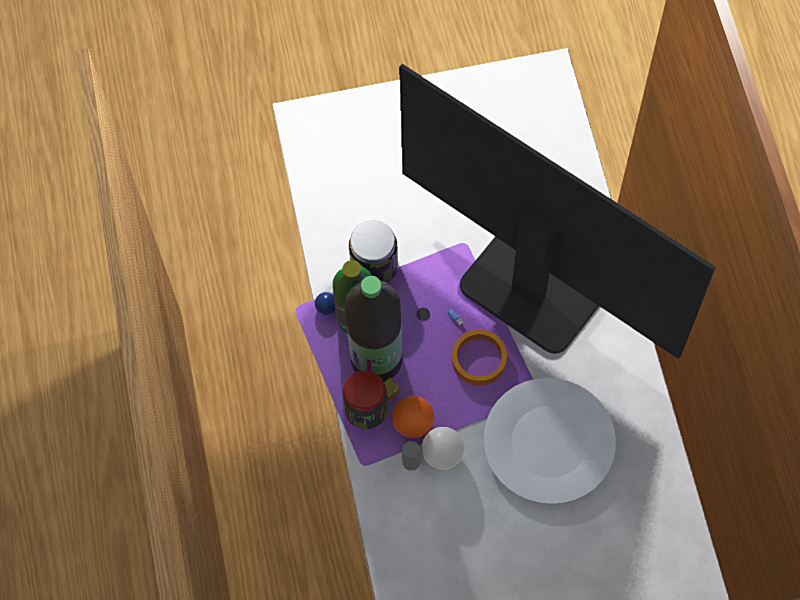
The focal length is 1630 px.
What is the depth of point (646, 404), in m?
2.74
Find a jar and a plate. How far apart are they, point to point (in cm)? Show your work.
Jar: pixel (365, 400), depth ≈ 263.8 cm
Plate: pixel (549, 440), depth ≈ 270.8 cm
Offset across the image ≈ 31.2 cm
Depth offset = 270.8 − 263.8 = 7.0 cm
Total distance = √(offset across the image² + depth offset²) = √(31.2² + 7.0²) = 32.0 cm
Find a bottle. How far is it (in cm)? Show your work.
Location: (374, 327)
Opposite edges: (347, 330), (400, 328)
Apparent size = √((400 − 347)² + (330 − 328)²) = 53 px
Real size ≈ 8.4 cm
Distance = focal length × real size / apparent size = 1630 × 8.4 / 53 = 258.3 cm
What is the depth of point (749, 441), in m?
2.98
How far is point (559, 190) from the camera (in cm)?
245.3
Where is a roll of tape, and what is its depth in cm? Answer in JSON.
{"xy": [479, 336], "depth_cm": 277.3}
